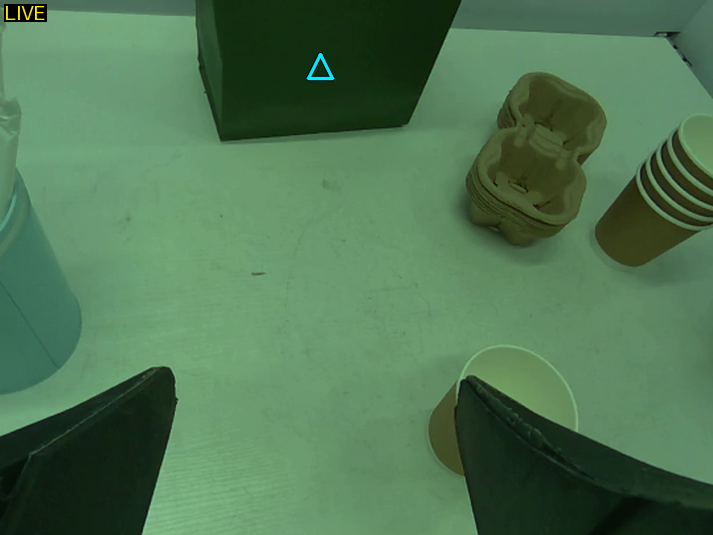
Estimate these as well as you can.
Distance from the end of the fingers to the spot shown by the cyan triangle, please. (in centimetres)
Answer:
40.5 centimetres
